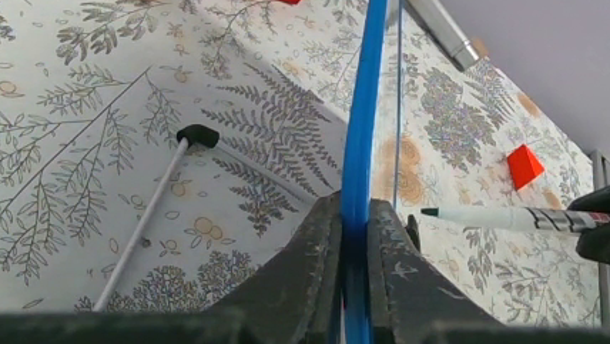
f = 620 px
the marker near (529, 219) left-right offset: 7 cm to the right
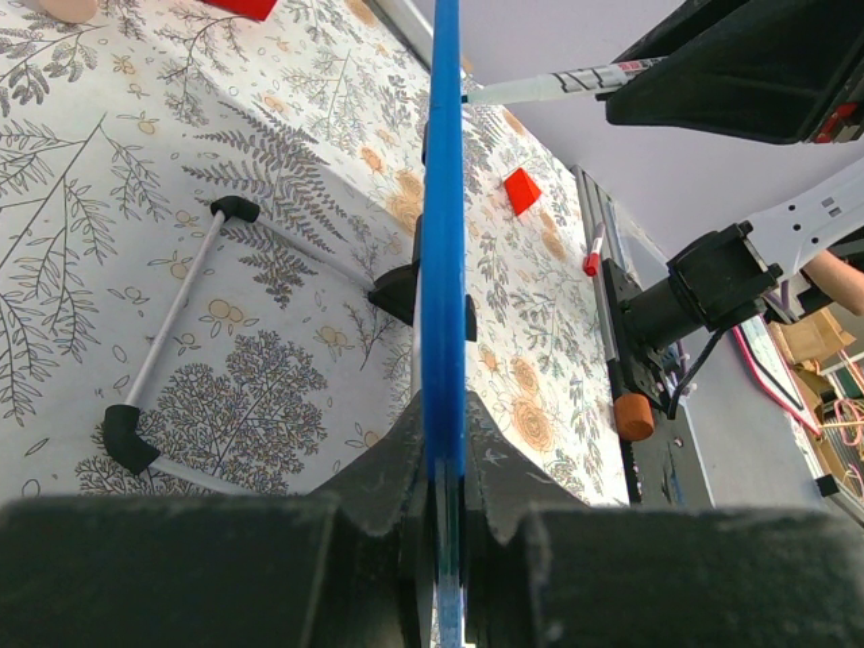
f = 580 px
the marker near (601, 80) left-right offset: 6 cm to the right
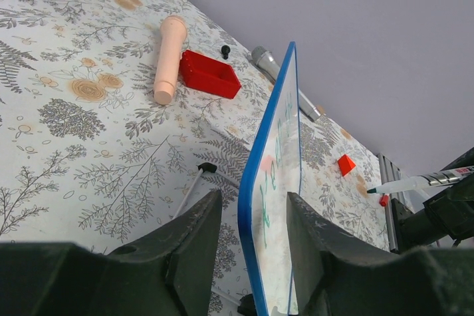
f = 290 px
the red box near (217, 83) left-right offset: 7 cm to the left
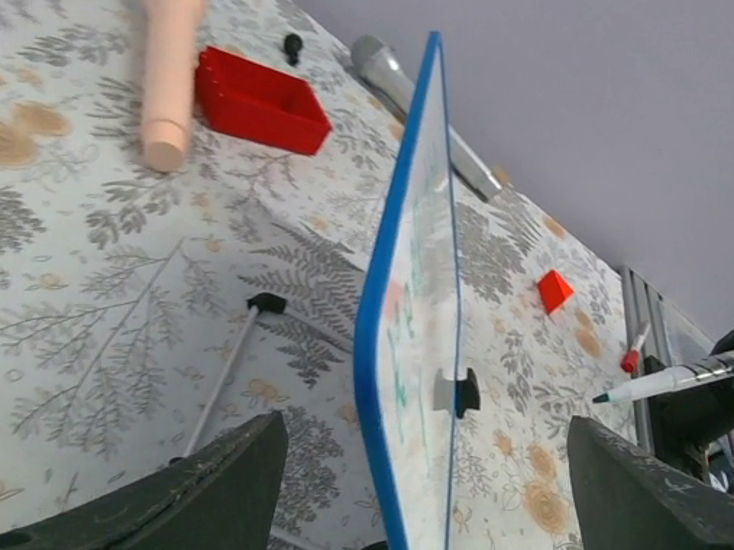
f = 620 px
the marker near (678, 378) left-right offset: 10 cm to the right
